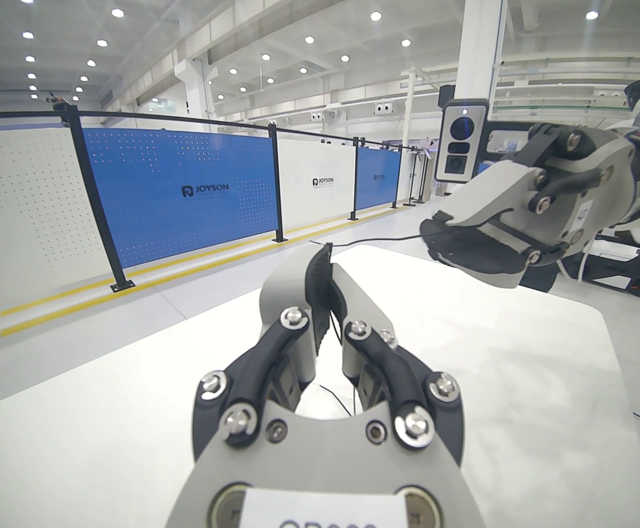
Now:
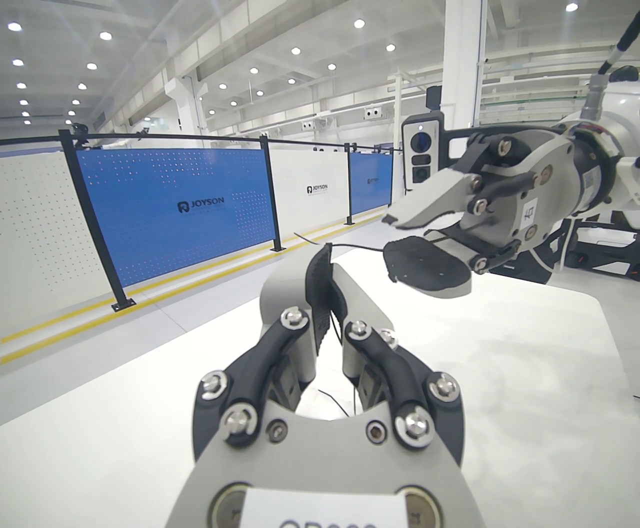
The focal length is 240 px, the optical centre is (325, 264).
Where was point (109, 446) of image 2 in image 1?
[107, 427]
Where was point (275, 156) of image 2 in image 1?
[282, 145]
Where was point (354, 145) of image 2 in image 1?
[362, 139]
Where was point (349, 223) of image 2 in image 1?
[352, 218]
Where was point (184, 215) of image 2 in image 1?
[187, 200]
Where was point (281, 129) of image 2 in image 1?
[290, 118]
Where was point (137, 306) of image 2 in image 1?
[136, 288]
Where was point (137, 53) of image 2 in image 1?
[148, 32]
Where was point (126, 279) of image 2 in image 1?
[126, 260]
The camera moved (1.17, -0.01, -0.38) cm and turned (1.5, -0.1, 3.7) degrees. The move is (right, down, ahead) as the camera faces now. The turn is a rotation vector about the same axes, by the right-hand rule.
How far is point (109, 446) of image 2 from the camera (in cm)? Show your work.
Match in image 1: (107, 427)
Lens distortion: too large to triangulate
Depth by eye ≈ 23.6 cm
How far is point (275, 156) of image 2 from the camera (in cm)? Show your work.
Match in image 1: (282, 145)
Lens distortion: small
Without the rotation = (282, 145) rotated by (-1.5, 0.1, -3.7) degrees = (276, 156)
Disparity in x = 276 − 275 = 1 px, too small to triangulate
Depth by eye ≈ 246.4 cm
